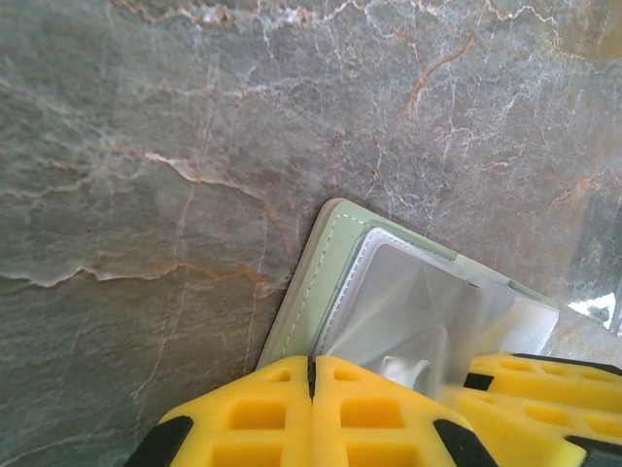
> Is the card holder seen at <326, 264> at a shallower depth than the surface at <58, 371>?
No
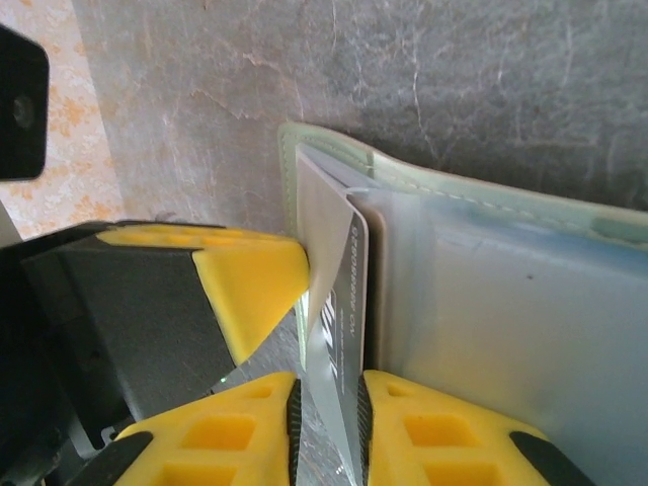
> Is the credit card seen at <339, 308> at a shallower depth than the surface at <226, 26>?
Yes
